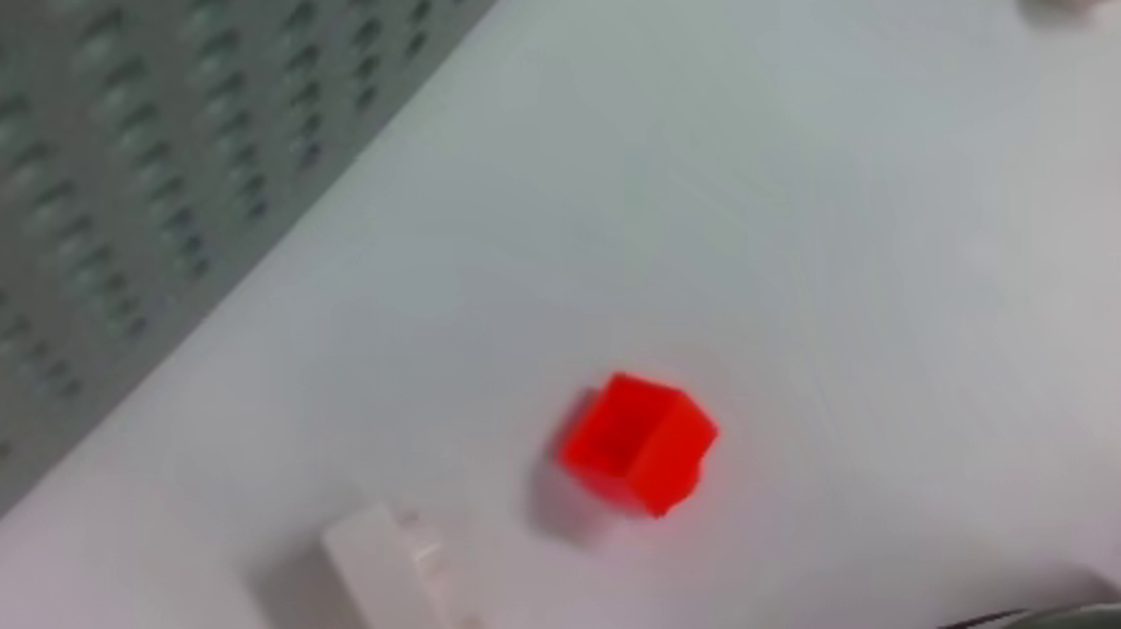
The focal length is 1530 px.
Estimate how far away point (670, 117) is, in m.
0.24
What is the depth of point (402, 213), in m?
0.23
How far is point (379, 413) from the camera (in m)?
0.22
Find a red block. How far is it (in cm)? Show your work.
Location: (640, 445)
Edges: (589, 409), (698, 482)
Size in the image = √((698 − 589)² + (482 − 409)²) = 131 px
Actual size ≈ 1.8 cm
Depth = focal length × actual size / size in the image = 1530 × 1.8 / 131 = 21.0 cm
